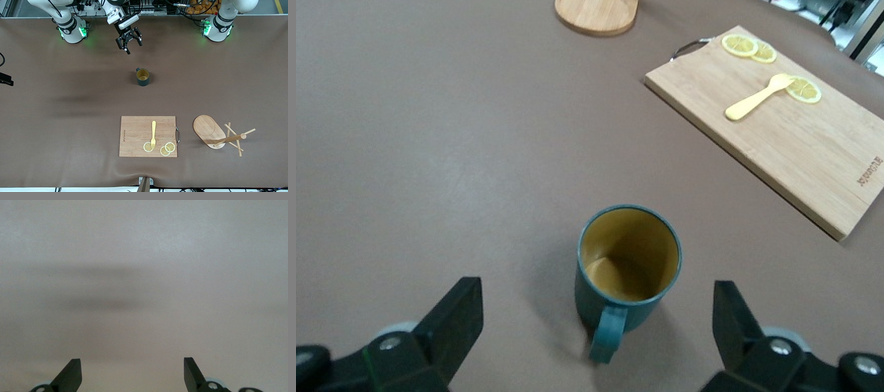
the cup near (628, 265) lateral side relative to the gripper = Right.
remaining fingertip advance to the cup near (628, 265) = 22.4 cm.
